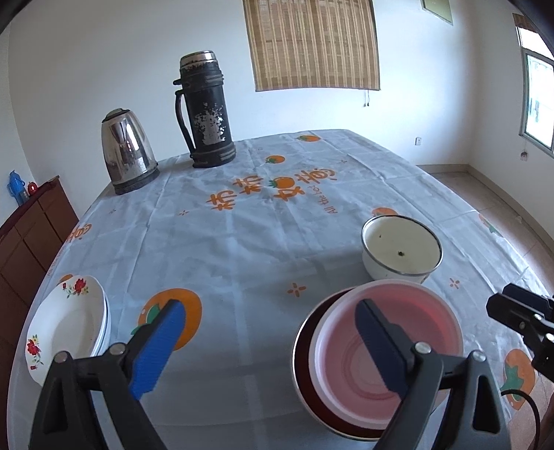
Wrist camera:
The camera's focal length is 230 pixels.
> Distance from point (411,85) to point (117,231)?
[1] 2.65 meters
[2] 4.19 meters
1
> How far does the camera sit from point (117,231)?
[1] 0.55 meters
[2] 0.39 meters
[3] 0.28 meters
2
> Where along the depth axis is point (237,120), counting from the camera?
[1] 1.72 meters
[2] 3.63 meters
1
